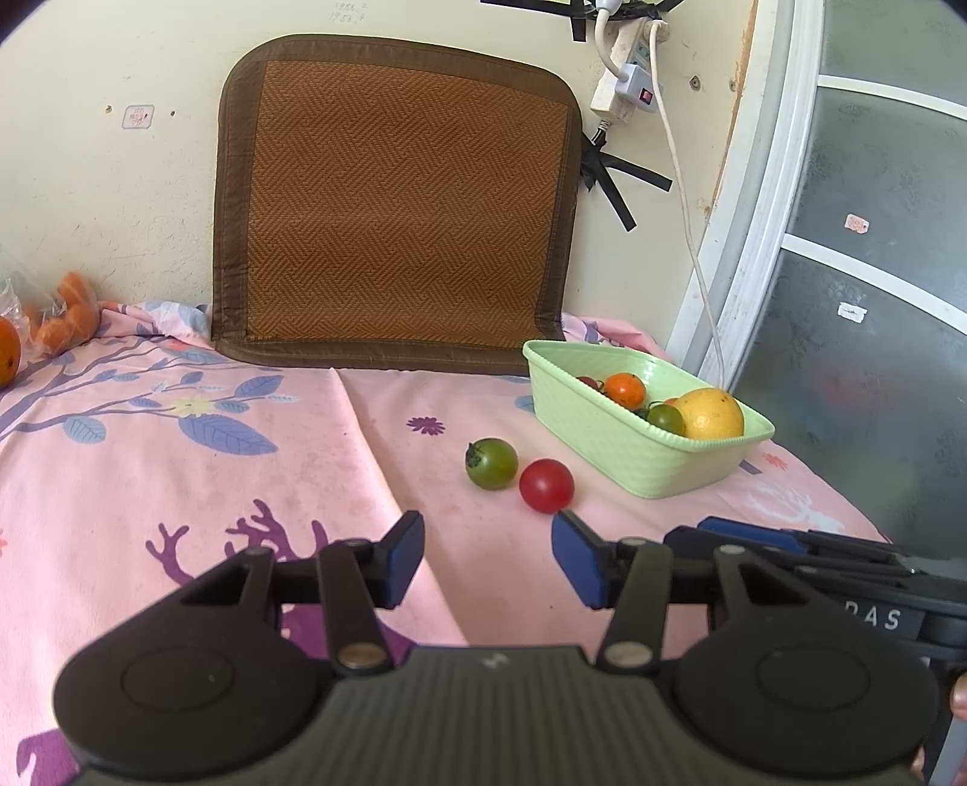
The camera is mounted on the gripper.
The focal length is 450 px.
Suppose someone pokes the big yellow fruit @ [710, 413] so it slides right in the picture; does it go away from the centre or toward the centre of the frame? Answer: Away from the centre.
If image x increased to the left instead, would the x of the red tomato @ [545, 481] minus the x of the big yellow fruit @ [710, 413] be negative or positive? Answer: Positive.
Looking at a transparency of this image from the side where it reads correctly, is the green basket @ [653, 462] to the right or left? Answer: Right.
